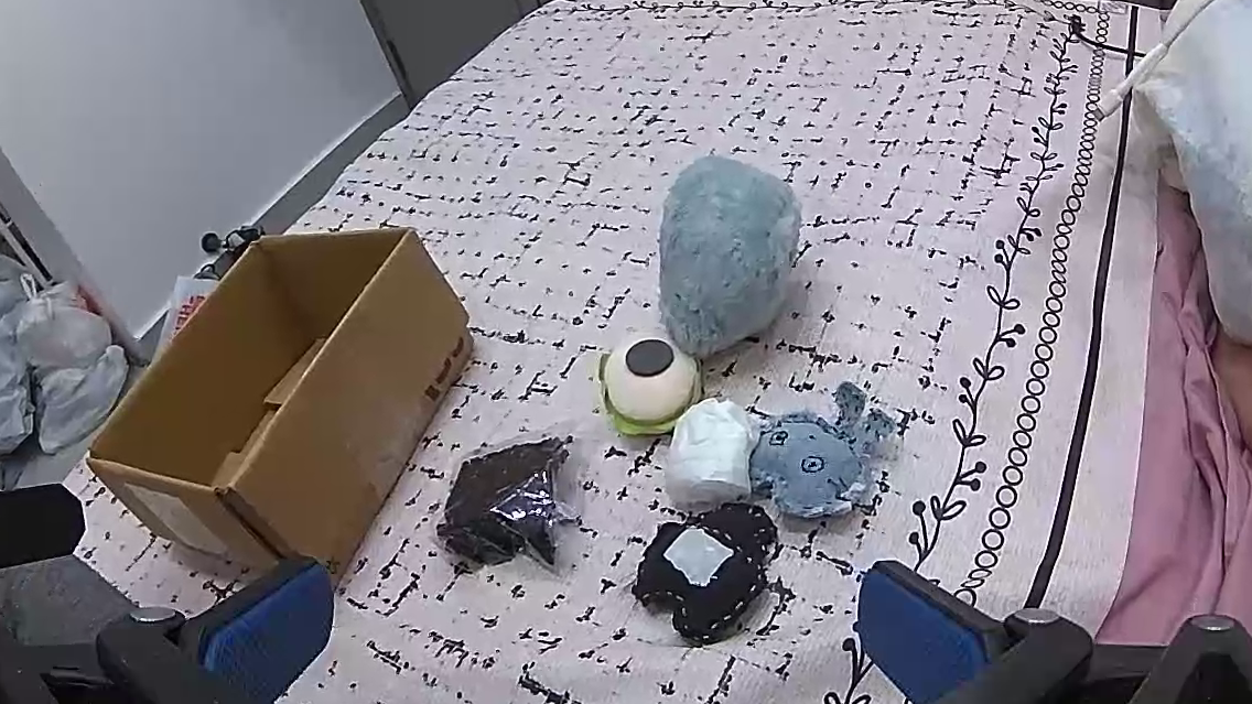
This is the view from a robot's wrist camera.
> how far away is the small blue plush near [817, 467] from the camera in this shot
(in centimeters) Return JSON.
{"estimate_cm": 33.2}
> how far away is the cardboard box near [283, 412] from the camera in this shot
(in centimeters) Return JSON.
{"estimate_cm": 36.6}
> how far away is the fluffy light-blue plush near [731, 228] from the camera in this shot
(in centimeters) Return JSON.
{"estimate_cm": 36.7}
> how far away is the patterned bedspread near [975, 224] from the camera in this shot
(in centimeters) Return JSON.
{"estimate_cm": 41.4}
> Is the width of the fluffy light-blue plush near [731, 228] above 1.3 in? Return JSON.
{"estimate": true}
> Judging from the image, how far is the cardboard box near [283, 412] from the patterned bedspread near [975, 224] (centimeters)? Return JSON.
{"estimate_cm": 37.0}
